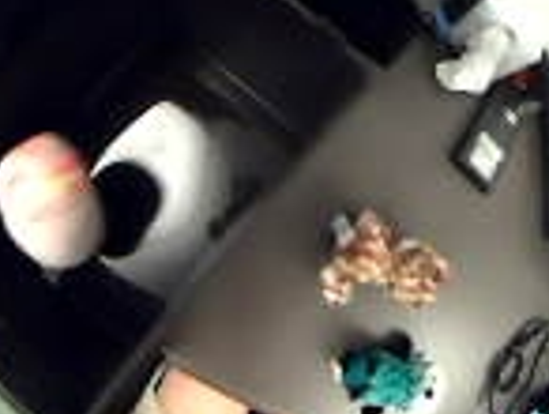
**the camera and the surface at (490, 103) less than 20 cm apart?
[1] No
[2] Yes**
1

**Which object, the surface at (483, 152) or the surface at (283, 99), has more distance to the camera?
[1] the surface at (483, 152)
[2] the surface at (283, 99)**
1

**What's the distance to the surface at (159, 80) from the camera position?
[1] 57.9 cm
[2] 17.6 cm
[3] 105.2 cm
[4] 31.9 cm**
4

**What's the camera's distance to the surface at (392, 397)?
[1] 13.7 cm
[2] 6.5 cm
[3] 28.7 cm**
3

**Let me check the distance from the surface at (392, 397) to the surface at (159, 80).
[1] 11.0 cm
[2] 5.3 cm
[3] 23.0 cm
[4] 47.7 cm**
4

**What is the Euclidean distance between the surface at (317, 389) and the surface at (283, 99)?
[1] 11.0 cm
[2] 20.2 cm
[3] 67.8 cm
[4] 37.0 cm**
4

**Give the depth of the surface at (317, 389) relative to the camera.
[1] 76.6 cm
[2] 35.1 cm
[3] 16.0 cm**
2

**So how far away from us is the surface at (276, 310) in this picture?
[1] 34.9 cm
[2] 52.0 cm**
1

